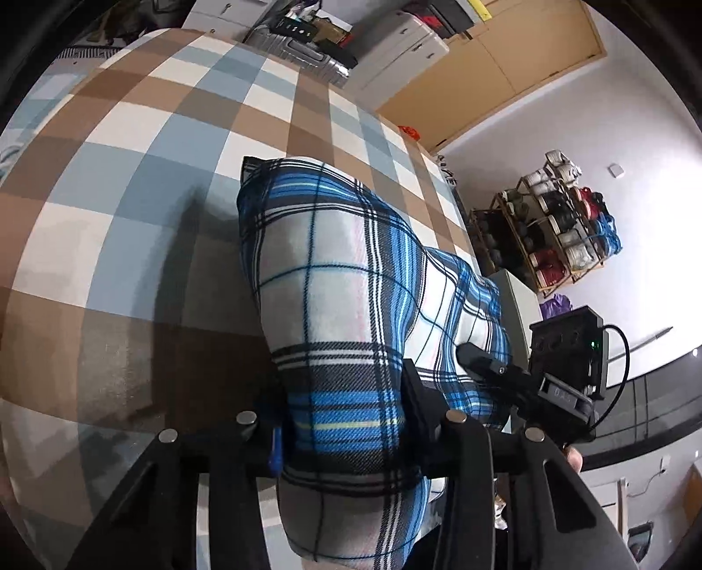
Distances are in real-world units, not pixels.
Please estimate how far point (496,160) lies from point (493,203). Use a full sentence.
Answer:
distance from point (496,160) to point (493,203) is roughly 49.1 centimetres
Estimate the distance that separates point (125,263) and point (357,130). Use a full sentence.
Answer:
From point (125,263) to point (357,130) it is 36.4 centimetres.
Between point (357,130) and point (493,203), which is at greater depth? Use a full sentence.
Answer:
Given point (357,130) and point (493,203), the farther one from the lens is point (493,203).
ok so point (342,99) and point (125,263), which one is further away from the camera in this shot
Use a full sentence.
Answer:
Of point (342,99) and point (125,263), the camera is farther from point (342,99).
